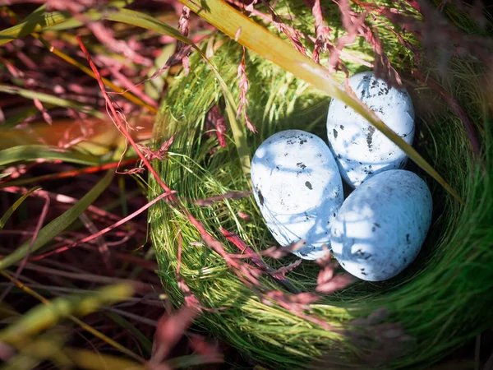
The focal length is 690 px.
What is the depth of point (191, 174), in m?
0.175
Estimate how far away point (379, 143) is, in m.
0.164
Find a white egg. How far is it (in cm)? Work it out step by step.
Pixel: (297, 189)
Edge pixels: (284, 131), (312, 258)
Span in the image = sqrt((312 - 284)^2 + (258 - 131)^2) = 130 px
True span ≈ 3.1 cm
Distance from the camera = focal length * true span / span in the image = 690 * 3.1 / 130 = 16.5 cm
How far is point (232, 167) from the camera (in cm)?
18.3
